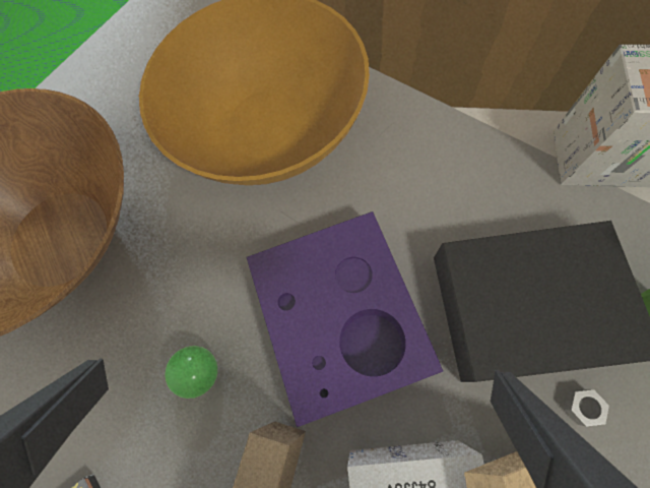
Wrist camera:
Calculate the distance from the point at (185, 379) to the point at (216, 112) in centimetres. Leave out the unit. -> 21.9
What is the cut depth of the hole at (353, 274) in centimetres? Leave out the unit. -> 0.3
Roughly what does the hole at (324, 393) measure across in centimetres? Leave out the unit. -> 0.5
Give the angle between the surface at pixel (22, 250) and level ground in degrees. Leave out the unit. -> 0
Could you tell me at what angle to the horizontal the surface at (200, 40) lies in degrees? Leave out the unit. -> 65
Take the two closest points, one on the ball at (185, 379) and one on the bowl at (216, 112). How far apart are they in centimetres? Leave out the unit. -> 11.0
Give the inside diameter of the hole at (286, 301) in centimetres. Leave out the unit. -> 1.2
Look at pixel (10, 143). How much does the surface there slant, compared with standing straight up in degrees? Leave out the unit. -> 37
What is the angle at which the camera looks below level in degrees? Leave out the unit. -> 70
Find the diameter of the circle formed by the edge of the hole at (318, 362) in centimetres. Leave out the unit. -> 0.9
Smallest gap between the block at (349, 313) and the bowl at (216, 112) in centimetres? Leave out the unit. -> 4.1
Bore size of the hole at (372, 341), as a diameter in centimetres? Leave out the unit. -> 4.1
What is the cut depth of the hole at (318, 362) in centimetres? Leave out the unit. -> 0.5
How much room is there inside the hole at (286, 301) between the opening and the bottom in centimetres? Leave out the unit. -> 0.7
